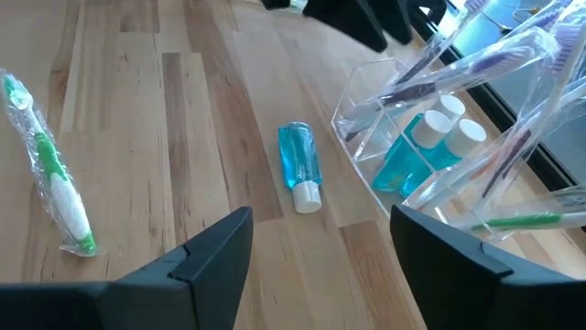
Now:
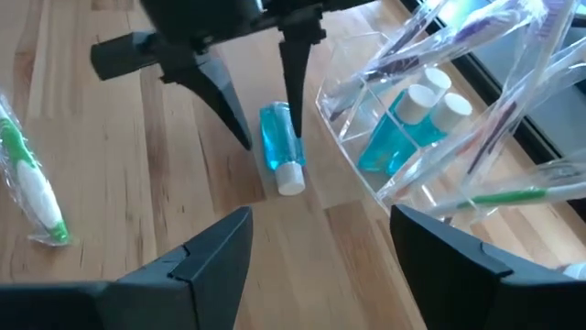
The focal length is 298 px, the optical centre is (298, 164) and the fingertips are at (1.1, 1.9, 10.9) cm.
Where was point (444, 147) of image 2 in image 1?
[458, 170]
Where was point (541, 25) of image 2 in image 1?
[555, 60]
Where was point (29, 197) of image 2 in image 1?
[61, 208]
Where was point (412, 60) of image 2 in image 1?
[428, 87]
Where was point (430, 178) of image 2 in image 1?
[444, 200]
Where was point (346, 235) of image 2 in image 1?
[360, 254]
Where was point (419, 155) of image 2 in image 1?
[434, 178]
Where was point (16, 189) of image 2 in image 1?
[49, 200]
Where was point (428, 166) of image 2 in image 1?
[442, 188]
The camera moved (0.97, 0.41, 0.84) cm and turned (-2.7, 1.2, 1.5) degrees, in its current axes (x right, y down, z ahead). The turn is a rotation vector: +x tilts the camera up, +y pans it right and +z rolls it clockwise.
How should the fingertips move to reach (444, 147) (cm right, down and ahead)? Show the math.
Match in image 1: (458, 170)
Lens distortion: small
With the camera's turn undone = (458, 170) rotated by (2.7, -1.2, -1.5) degrees = (450, 152)
Shift in x = 450 - 444 = 6 px, too small to triangulate
Depth ≈ 20.8 cm
Right of the camera = (x - centre x) * depth / focal length = (444 - 298) * 20.8 / 298 = 10.2 cm
Down from the camera = (y - centre y) * depth / focal length = (147 - 164) * 20.8 / 298 = -1.2 cm
From the fingertips = (right, down, depth) - fingertips = (10.2, -1.2, 20.8) - (1.1, 1.9, 10.9) = (9.1, -3.1, 9.9) cm
Between the fingers? no
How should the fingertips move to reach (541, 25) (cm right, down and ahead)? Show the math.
Match in image 1: (555, 60)
Lens distortion: small, but there's too little parallax to triangulate reliably
Depth ≈ 17.4 cm
Right of the camera ≈ 14.4 cm
Down from the camera ≈ -8.3 cm
From the fingertips = (right, down, depth) - fingertips = (14.4, -8.3, 17.4) - (1.1, 1.9, 10.9) = (13.3, -10.2, 6.5) cm
Between the fingers? no
